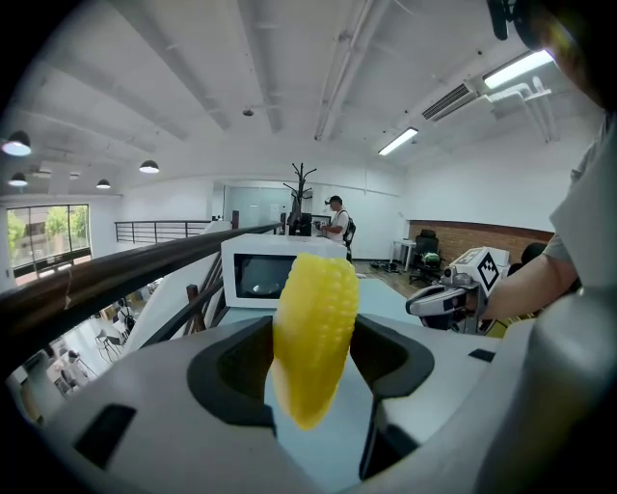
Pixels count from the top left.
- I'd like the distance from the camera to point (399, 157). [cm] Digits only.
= 354
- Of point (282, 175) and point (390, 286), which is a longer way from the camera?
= point (282, 175)
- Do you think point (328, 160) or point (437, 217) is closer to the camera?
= point (437, 217)
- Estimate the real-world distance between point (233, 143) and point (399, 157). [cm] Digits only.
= 490
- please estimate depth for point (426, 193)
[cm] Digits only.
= 325
